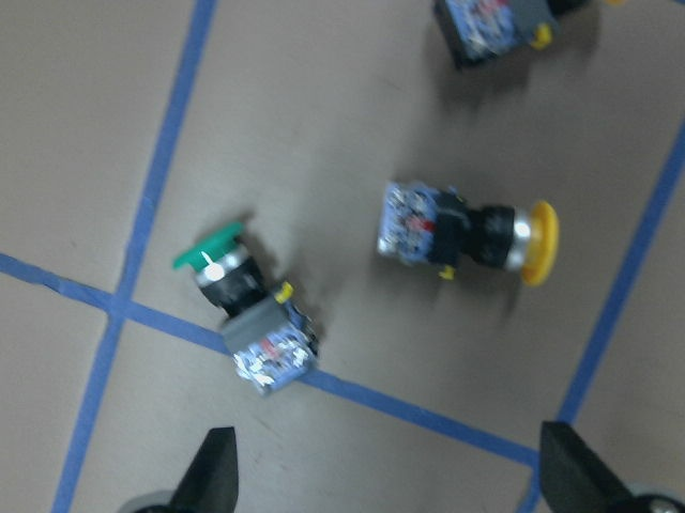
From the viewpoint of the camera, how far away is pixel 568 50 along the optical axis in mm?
238

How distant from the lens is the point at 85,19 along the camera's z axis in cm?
23.9

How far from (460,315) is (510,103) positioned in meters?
0.109

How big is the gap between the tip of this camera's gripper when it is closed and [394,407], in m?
0.110

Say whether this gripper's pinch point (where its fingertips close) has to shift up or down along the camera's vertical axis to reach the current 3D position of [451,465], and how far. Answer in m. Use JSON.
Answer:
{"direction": "down", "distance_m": 0.056}

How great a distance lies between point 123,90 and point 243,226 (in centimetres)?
8.8

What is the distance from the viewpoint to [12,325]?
26.3 centimetres

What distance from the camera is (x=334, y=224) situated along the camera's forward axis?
9.98 inches

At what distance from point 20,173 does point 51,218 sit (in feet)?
0.088

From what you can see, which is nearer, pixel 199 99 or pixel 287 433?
pixel 199 99

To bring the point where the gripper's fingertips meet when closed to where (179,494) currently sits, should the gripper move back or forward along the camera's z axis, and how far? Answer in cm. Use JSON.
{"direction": "back", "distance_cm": 4.9}

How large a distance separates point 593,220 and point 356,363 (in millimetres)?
142

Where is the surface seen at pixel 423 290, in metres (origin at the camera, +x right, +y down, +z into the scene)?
(0.040, 0.016, 0.258)

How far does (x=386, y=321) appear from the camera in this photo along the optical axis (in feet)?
0.855

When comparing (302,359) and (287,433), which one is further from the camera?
(287,433)

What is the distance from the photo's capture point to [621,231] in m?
0.251

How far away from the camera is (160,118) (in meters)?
0.245

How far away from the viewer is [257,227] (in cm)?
25.4

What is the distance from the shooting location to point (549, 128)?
9.60 inches

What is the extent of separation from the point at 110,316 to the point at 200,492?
0.578 feet

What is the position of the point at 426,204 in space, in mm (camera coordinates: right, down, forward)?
(36, -24, 223)

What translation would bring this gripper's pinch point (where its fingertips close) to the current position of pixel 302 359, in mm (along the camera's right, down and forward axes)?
(-33, -9, 77)

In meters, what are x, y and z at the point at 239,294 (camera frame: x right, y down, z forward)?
(-0.049, 0.017, 0.230)

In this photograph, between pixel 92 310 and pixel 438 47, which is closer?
pixel 438 47

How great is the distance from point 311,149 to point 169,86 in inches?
2.98
